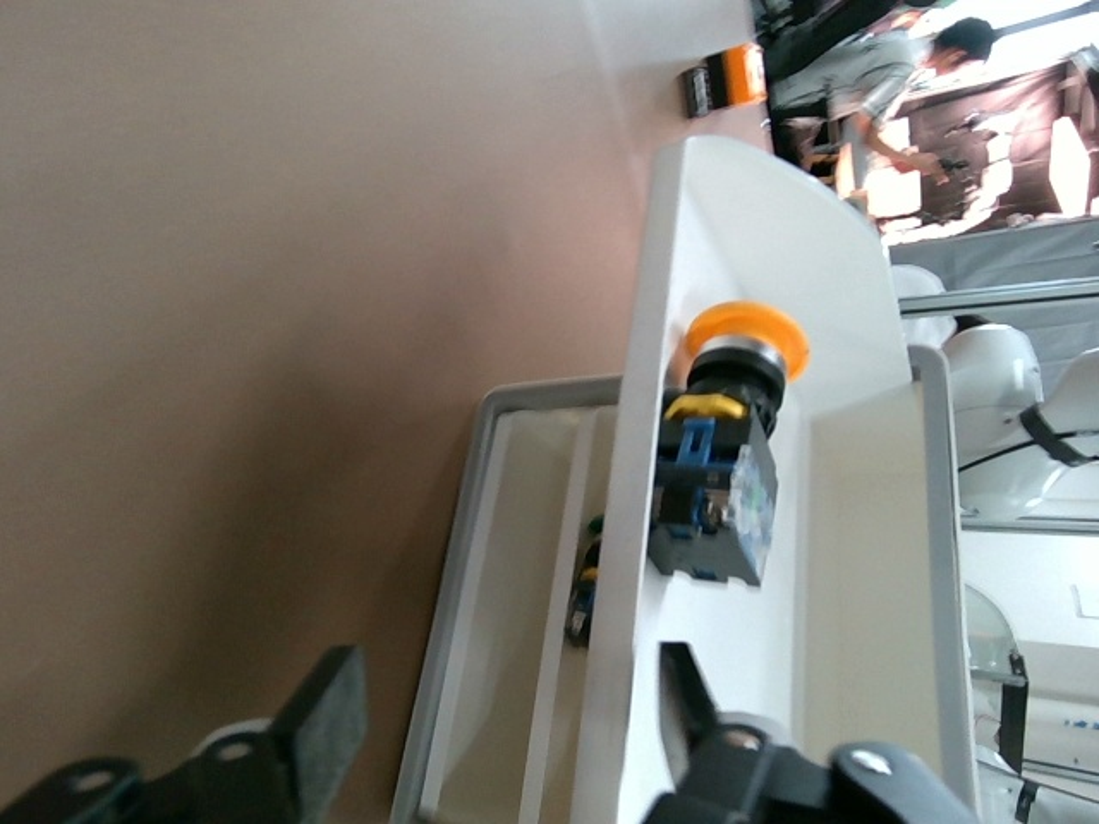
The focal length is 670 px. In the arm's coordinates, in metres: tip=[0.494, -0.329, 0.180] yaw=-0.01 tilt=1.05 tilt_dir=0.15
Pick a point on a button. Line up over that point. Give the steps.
Button: pixel (718, 467)
Spot straight below the gripper: (112, 598)
Offset right in the image ≈ 0.059 m
Offset up in the image ≈ 0.049 m
Image right, in the arm's axes = (cos(yaw), sin(yaw)) = (cos(-0.01), sin(-0.01)) = (1.000, -0.010)
Image up, in the arm's axes = (-sin(yaw), cos(yaw)) = (0.010, 1.000)
Move = offset right × image right + offset up × image up = 0.059 × (1.000, -0.010) + 0.049 × (0.010, 1.000) = (0.059, 0.048) m
Goal = tip + move = (0.494, -0.329) + (0.059, 0.048) = (0.553, -0.281) m
Distance to move = √(0.059² + 0.048²) = 0.076 m
Lined up before the move (within 0.02 m)? 0.076 ≥ 0.02, so no
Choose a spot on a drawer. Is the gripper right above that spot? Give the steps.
Drawer: pixel (756, 224)
Spot straight below the gripper: (112, 598)
Offset right in the image ≈ 0.151 m
Offset up in the image ≈ 0.153 m
Image right, in the arm's axes = (cos(yaw), sin(yaw)) = (cos(-0.01), sin(-0.01)) = (1.000, -0.010)
Image up, in the arm's axes = (-sin(yaw), cos(yaw)) = (0.010, 1.000)
Move = offset right × image right + offset up × image up = 0.151 × (1.000, -0.010) + 0.153 × (0.010, 1.000) = (0.153, 0.151) m
Goal = tip + move = (0.494, -0.329) + (0.153, 0.151) = (0.647, -0.178) m
Distance to move = √(0.153² + 0.151²) = 0.215 m
Lined up (within 0.02 m)? 0.215 ≥ 0.02, so no
